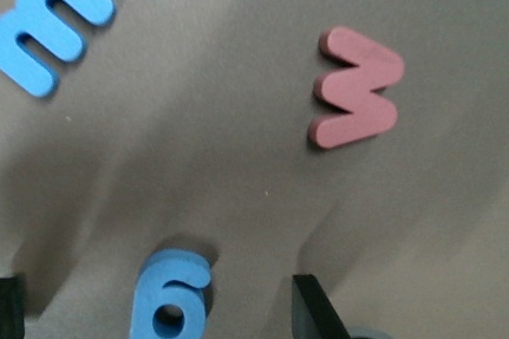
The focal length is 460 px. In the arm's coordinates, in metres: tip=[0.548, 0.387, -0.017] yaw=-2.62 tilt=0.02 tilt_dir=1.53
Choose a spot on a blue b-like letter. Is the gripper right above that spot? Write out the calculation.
Blue b-like letter: at (171, 301)
Spot straight below the gripper: (157, 282)
Error right in the image ≈ 0.005 m
Error up in the image ≈ 0.003 m
Image right, in the arm's axes = (cos(yaw), sin(yaw)) = (cos(-2.62), sin(-2.62)) = (-0.867, -0.498)
Image up, in the arm's axes = (-sin(yaw), cos(yaw)) = (0.498, -0.867)
Move = error right × image right + error up × image up = 0.005 × (-0.867, -0.498) + 0.003 × (0.498, -0.867) = (-0.003, -0.005) m
New position = tip + move = (0.548, 0.387) + (-0.003, -0.005) = (0.545, 0.382) m
Distance to move = √((-0.003)² + (-0.005)²) = 0.006 m
Lined up (within 0.02 m)? 0.006 < 0.02, so yes
